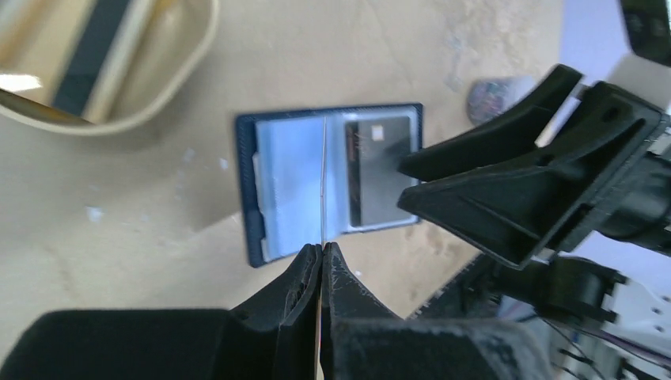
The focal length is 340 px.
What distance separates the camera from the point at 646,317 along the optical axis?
37.2 centimetres

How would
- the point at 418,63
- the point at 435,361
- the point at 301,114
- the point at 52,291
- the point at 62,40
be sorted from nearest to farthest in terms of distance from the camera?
the point at 435,361, the point at 62,40, the point at 52,291, the point at 301,114, the point at 418,63

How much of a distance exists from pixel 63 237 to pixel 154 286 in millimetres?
53

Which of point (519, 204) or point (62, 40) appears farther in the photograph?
point (519, 204)

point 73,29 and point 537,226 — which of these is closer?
point 73,29

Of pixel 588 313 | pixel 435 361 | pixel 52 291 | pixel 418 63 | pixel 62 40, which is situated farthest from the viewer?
pixel 588 313

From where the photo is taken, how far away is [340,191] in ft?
0.869

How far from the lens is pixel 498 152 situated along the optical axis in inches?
8.94

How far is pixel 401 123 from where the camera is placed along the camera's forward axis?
266 millimetres

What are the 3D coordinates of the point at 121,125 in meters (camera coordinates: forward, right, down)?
(0.154, -0.100, -0.031)

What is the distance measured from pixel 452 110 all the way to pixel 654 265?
54.9cm

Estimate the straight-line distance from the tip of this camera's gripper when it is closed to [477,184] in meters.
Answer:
0.097

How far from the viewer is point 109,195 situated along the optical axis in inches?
6.72

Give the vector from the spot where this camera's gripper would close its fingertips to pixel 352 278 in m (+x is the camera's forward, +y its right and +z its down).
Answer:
(-0.048, 0.011, 0.000)

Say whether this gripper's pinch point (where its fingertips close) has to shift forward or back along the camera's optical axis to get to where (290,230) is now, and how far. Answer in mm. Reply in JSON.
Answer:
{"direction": "forward", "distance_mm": 91}

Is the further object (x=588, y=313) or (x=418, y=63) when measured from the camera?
(x=588, y=313)

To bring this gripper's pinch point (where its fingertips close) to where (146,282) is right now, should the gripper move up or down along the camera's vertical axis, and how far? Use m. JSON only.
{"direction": "down", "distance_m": 0.025}

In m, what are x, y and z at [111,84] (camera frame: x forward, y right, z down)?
(0.160, -0.109, -0.052)

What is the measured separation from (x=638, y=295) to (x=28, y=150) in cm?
55.2

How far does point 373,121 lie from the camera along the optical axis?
261 millimetres

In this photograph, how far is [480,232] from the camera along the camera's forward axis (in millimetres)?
203

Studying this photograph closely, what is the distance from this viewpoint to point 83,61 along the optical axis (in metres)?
0.143

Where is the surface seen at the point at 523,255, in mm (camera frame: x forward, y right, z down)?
(192, 104, 35)

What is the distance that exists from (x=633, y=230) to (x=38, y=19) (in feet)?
0.996

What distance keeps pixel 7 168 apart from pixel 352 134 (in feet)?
0.635

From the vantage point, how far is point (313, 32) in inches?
9.33

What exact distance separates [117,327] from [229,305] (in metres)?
0.213
